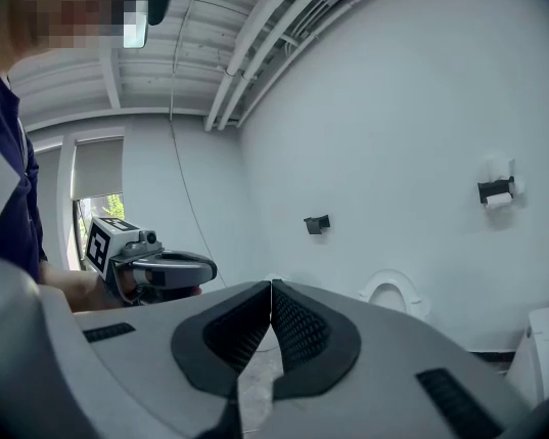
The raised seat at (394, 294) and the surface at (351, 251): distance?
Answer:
~480 millimeters
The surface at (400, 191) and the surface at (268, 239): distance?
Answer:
~1438 millimeters
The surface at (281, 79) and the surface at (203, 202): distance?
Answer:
~1570 millimeters
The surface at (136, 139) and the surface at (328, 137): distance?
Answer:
~2068 millimeters
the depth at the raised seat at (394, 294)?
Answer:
That's 564 millimeters.
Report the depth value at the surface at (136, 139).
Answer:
1283 millimeters.
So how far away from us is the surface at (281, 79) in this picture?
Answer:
Somewhere near 1150 millimeters.
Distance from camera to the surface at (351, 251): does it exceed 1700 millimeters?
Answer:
no
